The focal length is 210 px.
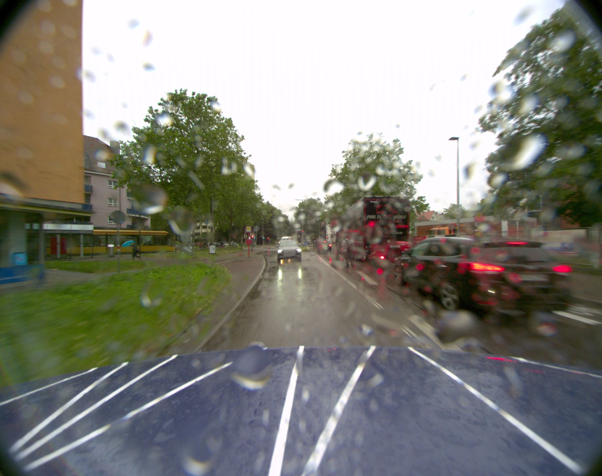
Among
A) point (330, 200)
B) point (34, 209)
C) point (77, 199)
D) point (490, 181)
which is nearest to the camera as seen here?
point (34, 209)

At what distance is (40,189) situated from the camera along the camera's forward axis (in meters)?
7.82

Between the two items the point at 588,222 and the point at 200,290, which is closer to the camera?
the point at 200,290

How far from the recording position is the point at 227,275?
9293 mm

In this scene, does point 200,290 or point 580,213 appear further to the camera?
point 580,213

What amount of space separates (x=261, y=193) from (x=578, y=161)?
35641 millimetres

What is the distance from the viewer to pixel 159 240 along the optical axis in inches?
1012

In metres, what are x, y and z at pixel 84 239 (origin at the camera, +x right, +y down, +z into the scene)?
(-20.00, -0.13, 19.45)

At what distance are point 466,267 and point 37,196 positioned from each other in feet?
44.2

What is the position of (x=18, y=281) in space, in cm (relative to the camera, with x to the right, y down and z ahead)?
(-963, 138, 719)

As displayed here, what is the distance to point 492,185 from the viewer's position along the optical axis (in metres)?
11.9

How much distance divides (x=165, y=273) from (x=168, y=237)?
22.1m

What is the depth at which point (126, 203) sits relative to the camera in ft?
113

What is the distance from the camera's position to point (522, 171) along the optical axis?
11315mm

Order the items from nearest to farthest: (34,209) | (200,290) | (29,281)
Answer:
(200,290) → (34,209) → (29,281)

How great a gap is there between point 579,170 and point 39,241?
21.2m

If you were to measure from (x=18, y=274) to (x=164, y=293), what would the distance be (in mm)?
6426

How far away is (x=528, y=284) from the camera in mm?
3580

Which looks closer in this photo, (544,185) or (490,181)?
(544,185)

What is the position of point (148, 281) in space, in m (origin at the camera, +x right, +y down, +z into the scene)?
(-5.08, 1.35, 6.98)

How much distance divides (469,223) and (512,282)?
4319 centimetres

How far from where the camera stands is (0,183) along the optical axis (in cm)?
690

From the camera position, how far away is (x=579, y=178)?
8767 mm
